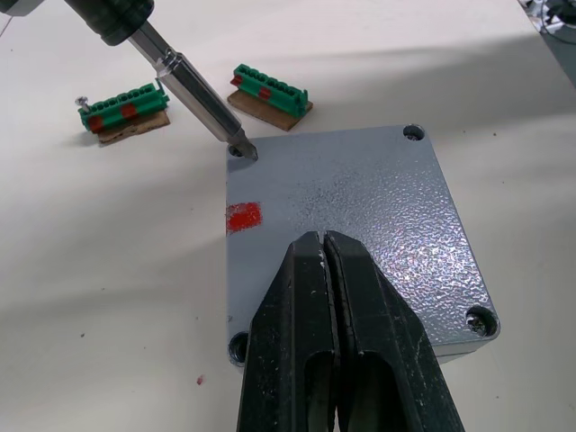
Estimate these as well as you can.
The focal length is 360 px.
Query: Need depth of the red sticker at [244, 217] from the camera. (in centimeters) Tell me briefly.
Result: From the lens, the red sticker at [244, 217] is about 10.6cm away.
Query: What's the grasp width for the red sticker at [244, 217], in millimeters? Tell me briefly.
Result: The real-world width of the red sticker at [244, 217] is close to 11mm.
